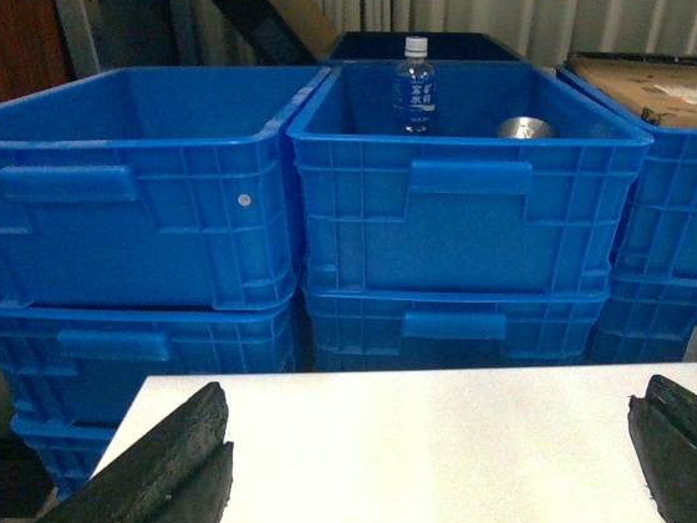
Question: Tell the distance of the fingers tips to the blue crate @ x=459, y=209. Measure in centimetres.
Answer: roughly 36.4 cm

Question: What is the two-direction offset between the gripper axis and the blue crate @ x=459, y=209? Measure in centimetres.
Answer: right 5.3 cm, down 10.9 cm

